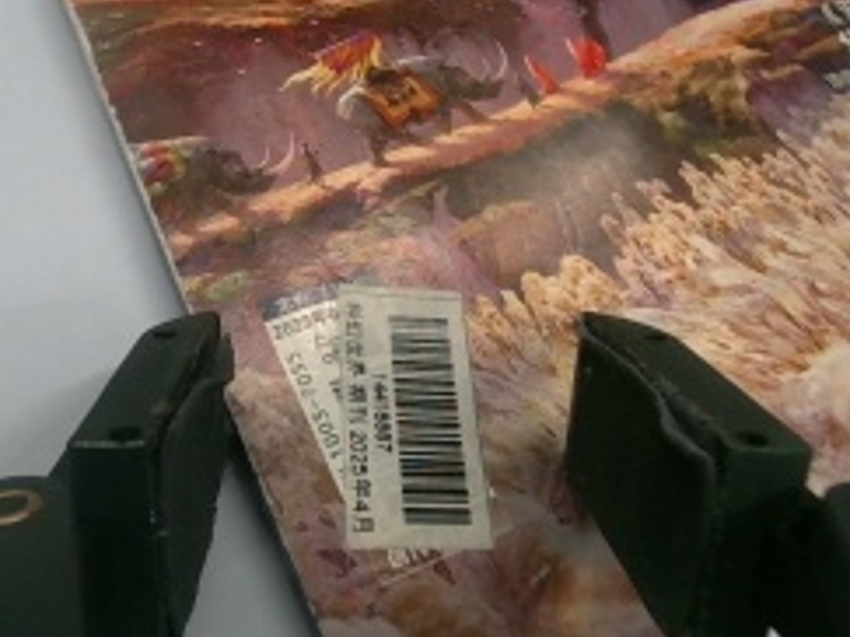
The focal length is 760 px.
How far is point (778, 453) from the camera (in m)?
0.07
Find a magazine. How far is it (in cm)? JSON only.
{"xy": [487, 124], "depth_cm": 13.0}
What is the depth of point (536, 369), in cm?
10.2
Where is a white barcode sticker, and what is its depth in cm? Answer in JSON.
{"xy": [414, 474], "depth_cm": 9.4}
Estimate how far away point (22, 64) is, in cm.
14.3
